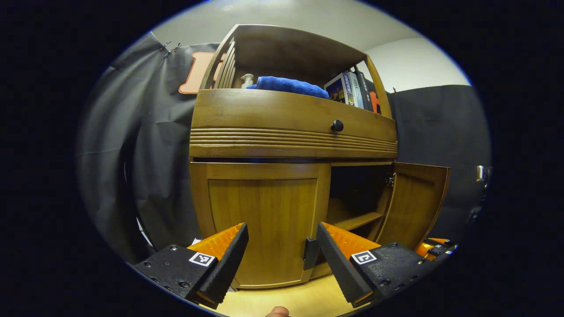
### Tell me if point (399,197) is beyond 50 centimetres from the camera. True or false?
False

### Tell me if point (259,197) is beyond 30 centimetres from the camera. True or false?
False

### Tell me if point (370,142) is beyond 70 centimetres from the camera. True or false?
False

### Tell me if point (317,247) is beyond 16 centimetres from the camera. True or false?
True

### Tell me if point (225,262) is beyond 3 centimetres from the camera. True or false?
True

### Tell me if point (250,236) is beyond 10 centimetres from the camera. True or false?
True

